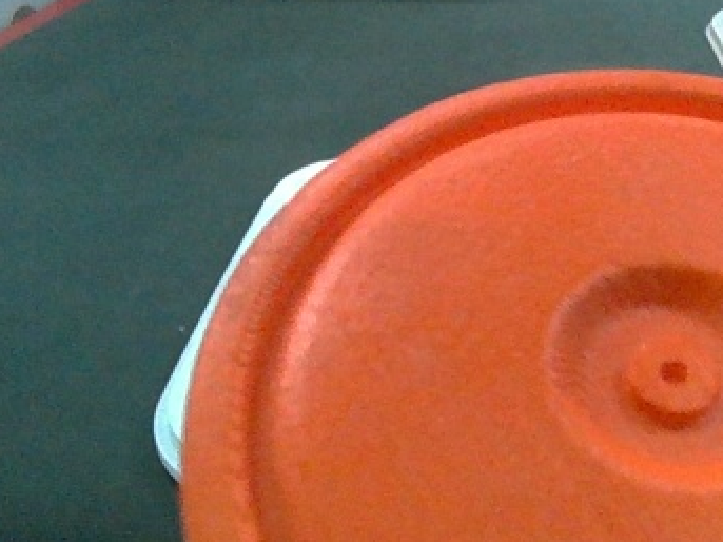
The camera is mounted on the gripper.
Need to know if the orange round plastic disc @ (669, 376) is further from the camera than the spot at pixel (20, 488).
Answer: No
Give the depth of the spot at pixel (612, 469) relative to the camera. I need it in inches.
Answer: That's 2.7 in.
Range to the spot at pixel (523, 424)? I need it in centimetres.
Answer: 7.0 cm from the camera.
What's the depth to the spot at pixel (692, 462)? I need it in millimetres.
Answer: That's 67 mm.
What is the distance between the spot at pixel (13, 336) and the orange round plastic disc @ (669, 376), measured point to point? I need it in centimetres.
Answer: About 50.5 cm apart.
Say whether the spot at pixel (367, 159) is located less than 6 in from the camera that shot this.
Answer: Yes
